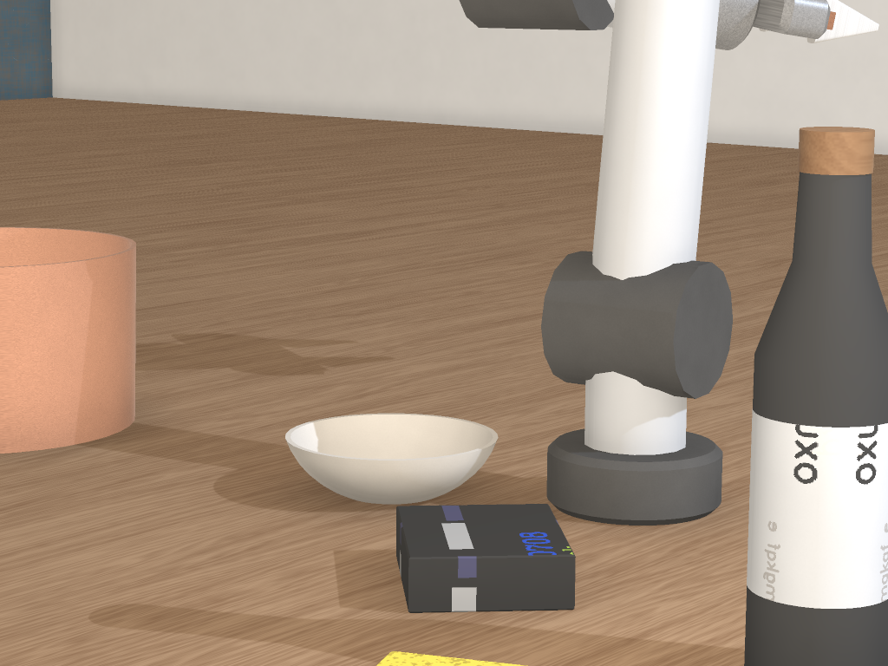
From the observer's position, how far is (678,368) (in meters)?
1.101

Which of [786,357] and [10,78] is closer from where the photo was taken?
[786,357]

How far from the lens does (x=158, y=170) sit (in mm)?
3028

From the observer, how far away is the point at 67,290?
1.275m

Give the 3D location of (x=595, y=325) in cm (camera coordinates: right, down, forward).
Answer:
(8.1, -0.4, 111.7)

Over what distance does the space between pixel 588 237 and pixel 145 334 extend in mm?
750

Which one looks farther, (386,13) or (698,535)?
(386,13)

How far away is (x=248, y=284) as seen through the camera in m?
1.950

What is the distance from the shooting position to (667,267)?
111.6 centimetres

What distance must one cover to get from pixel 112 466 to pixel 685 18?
0.430 m

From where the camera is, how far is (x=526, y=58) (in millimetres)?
3798

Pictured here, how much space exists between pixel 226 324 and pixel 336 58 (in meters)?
2.426

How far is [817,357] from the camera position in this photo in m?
0.828

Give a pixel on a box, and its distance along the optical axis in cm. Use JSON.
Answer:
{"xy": [484, 558], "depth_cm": 96.2}

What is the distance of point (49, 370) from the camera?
4.190ft

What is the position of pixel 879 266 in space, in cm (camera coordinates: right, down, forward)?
(43.8, -6.7, 209.6)

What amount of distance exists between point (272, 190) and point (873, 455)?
199.0 centimetres

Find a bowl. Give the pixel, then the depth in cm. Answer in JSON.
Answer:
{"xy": [391, 444], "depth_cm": 122.9}

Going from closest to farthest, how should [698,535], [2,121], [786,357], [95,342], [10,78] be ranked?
[786,357] → [698,535] → [95,342] → [2,121] → [10,78]
